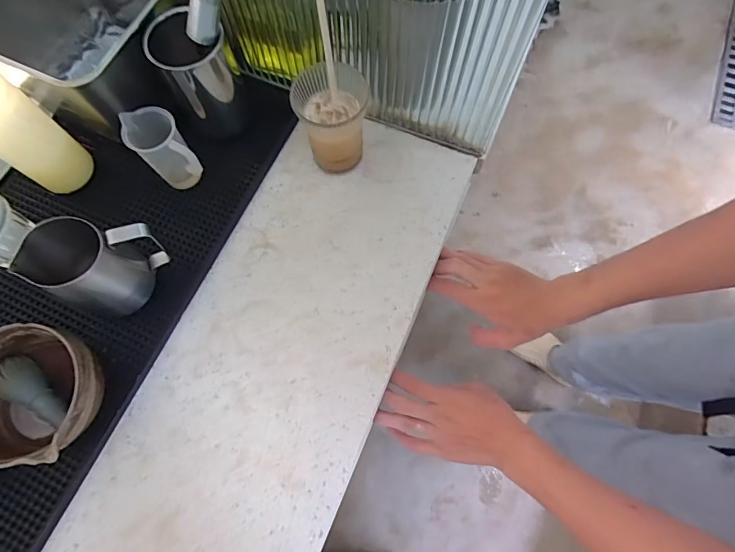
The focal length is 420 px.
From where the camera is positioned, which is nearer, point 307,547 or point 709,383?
point 307,547

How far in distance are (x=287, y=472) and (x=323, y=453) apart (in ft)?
0.132

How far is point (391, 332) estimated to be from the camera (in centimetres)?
46.4

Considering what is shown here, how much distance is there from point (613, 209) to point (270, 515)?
4.313 ft

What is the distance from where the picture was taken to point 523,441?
0.446 metres

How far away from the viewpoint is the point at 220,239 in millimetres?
498

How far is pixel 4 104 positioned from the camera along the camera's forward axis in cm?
41.6

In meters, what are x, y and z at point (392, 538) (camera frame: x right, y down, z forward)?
(0.064, 0.675, 1.067)

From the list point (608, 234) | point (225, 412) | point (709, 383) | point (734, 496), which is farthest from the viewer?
point (608, 234)

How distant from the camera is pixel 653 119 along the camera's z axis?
1379mm

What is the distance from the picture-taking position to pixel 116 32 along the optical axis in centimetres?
52.9

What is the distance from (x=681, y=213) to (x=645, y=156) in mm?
215

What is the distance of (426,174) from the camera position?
1.716ft

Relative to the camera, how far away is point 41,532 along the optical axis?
40.1cm

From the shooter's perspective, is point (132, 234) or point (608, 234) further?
point (608, 234)

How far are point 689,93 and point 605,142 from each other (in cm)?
34.0

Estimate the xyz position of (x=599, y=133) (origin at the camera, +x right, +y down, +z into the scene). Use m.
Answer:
(0.764, -0.470, 1.368)

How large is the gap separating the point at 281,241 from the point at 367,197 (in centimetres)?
11.7

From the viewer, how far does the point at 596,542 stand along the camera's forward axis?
354 millimetres

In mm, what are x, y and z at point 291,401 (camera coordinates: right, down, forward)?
(-81, 133, 442)

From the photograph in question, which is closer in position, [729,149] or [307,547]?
[307,547]

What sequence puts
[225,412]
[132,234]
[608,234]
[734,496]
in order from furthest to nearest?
1. [608,234]
2. [734,496]
3. [225,412]
4. [132,234]

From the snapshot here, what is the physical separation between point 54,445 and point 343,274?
31.1 centimetres
